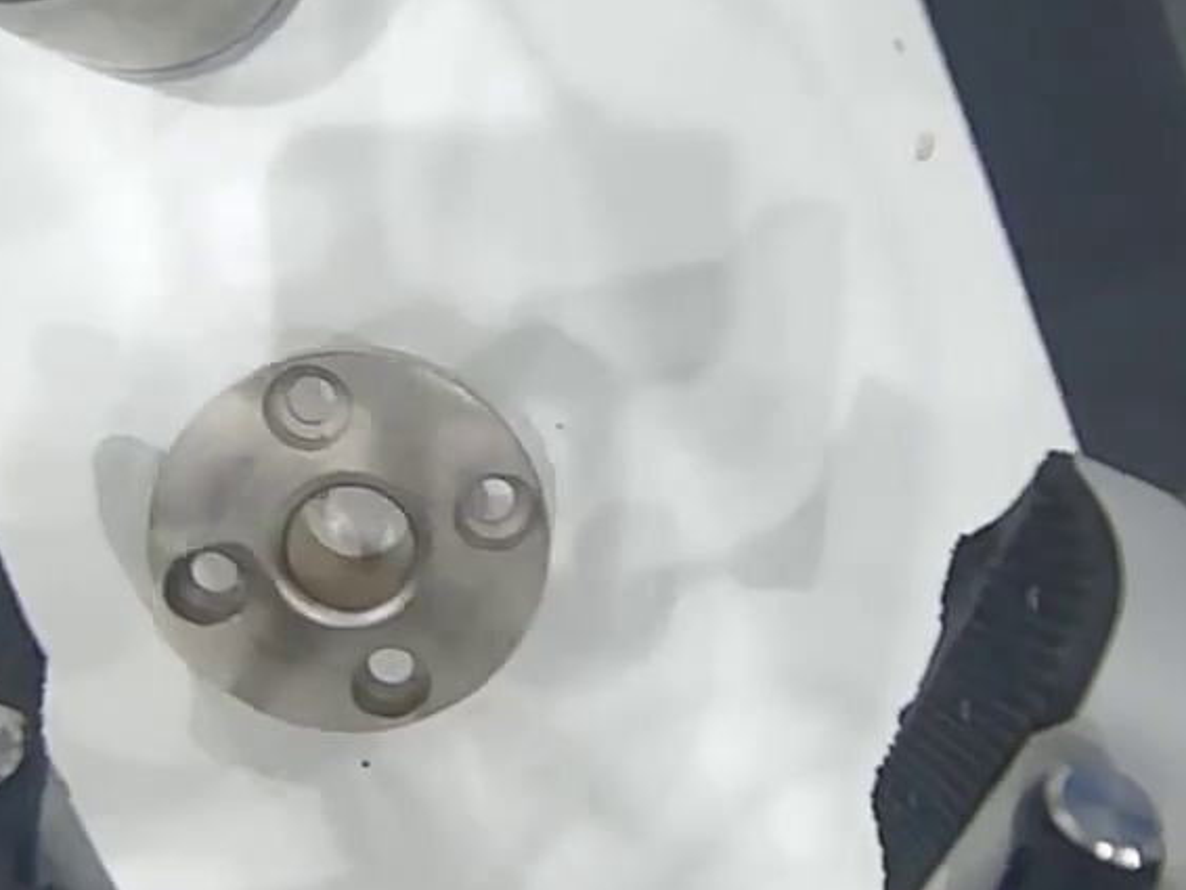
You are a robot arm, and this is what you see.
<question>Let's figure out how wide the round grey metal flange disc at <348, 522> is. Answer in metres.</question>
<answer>0.054 metres.</answer>
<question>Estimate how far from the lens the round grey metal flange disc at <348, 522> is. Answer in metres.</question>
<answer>0.137 metres.</answer>
